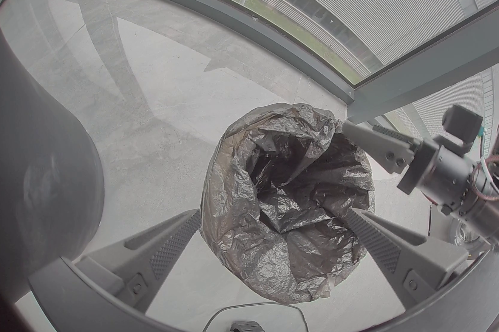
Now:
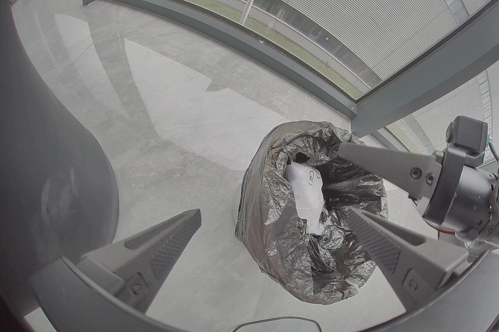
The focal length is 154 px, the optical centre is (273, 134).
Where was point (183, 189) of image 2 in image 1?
[165, 172]
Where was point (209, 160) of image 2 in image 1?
[193, 142]
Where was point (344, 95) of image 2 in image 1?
[341, 79]
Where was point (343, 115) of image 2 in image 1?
[339, 99]
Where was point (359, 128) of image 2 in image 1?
[355, 114]
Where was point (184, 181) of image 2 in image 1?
[166, 164]
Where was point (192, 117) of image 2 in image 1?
[177, 98]
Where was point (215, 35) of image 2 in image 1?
[205, 12]
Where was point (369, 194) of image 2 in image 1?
[356, 187]
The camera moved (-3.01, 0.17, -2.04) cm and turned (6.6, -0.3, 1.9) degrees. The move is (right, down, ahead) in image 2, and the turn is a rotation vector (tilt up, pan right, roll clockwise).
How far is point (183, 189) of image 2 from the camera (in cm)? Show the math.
In image 1: (165, 172)
Lens distortion: too large to triangulate
Estimated depth ≈ 29.2 cm
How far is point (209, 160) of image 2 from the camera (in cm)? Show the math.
In image 1: (193, 142)
Lens distortion: too large to triangulate
Estimated depth ≈ 34.4 cm
